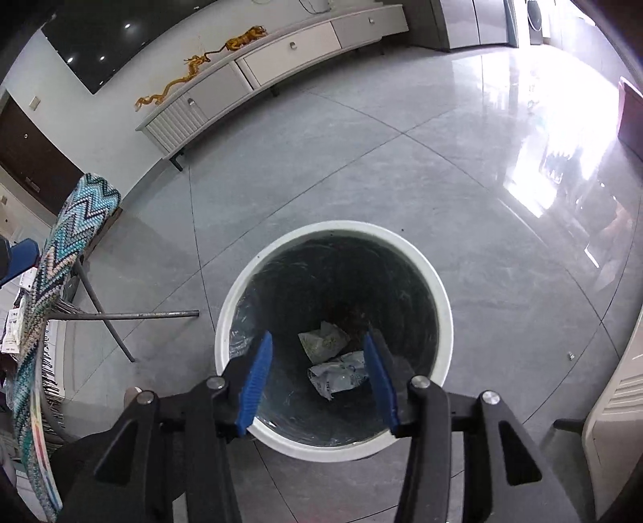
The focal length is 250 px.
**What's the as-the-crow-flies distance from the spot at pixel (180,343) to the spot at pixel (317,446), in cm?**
60.5 centimeters

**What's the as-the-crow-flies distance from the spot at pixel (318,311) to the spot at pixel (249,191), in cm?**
59.0 centimeters

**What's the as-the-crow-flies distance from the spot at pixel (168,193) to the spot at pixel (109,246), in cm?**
71.7 centimeters

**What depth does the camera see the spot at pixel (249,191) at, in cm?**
80.9 centimeters

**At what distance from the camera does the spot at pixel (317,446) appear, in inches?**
7.1 inches

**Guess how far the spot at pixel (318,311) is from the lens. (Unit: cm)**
39.3 centimeters

